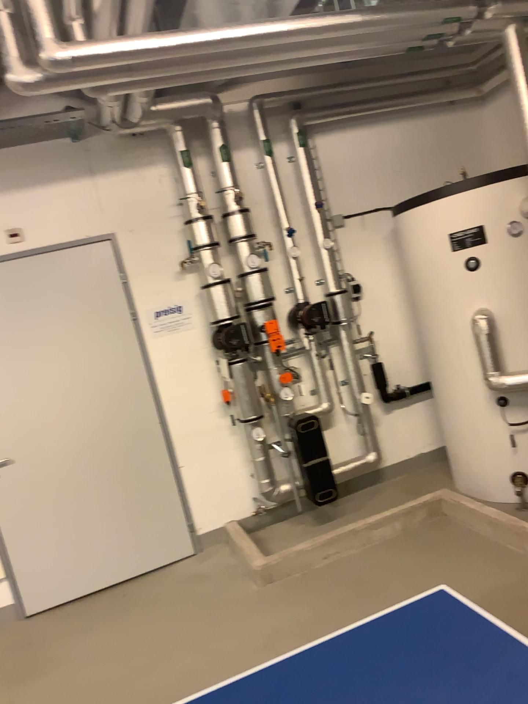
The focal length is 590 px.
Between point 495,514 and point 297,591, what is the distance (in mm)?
1263

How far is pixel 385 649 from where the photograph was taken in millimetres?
1340

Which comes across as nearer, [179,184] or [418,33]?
[418,33]

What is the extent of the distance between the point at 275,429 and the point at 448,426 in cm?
119

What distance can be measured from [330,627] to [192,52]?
2.69 metres

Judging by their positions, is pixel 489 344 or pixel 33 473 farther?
pixel 33 473

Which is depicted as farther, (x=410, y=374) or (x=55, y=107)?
(x=410, y=374)

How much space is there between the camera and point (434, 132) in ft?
14.8

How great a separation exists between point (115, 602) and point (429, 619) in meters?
2.72

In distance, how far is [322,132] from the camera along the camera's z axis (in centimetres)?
428

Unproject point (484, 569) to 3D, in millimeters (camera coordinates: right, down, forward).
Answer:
(1108, 1126, 2932)

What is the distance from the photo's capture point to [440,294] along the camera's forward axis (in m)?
3.65

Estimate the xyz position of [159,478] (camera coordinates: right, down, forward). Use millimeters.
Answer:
(-694, 904, 3945)

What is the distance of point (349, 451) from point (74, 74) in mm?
3092

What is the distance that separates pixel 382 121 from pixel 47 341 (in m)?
2.88

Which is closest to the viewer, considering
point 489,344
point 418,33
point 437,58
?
point 418,33

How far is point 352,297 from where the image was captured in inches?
171

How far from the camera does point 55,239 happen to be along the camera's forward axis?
3754 millimetres

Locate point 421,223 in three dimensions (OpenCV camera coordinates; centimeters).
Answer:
(98, -76, 364)

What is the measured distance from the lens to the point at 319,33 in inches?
104

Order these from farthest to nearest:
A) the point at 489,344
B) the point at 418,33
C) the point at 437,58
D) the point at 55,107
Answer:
the point at 437,58 > the point at 55,107 > the point at 489,344 > the point at 418,33

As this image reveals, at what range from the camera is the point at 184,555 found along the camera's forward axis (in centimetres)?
396

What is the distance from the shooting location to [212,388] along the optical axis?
160 inches
